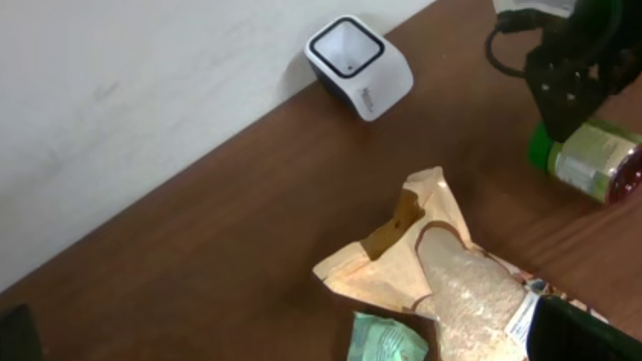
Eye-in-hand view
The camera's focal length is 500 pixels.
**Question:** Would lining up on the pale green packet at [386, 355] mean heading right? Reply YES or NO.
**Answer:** YES.

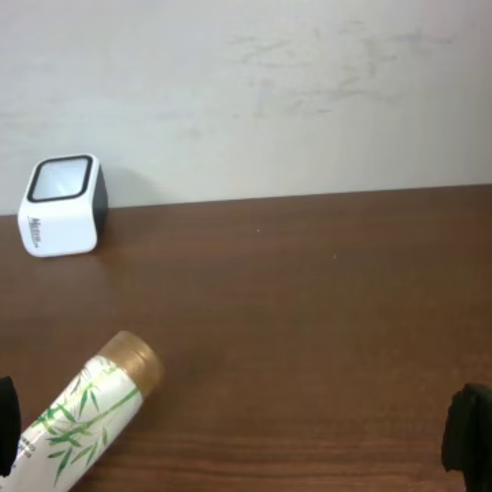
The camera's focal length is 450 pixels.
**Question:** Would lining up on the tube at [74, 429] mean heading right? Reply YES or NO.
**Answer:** NO.

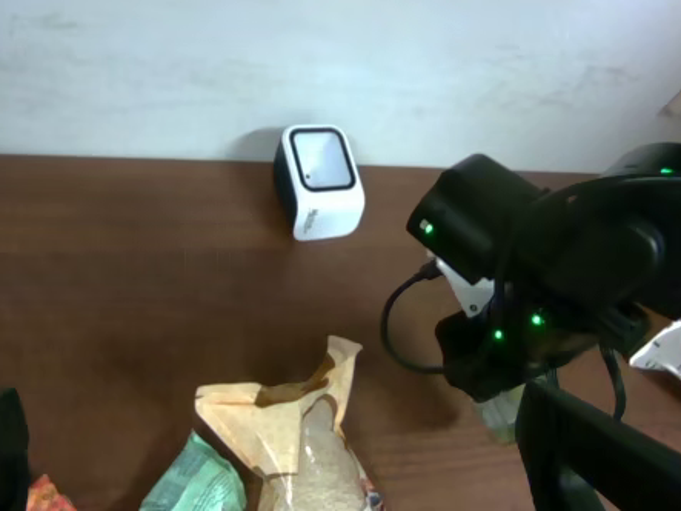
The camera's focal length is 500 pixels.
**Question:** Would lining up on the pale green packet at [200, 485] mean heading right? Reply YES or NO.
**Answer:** NO.

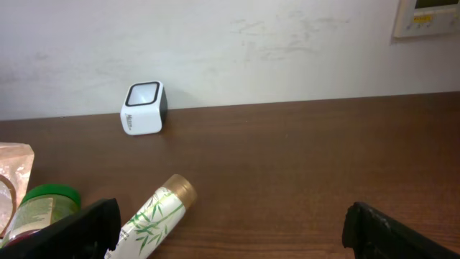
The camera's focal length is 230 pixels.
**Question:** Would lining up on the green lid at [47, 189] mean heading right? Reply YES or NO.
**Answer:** NO.

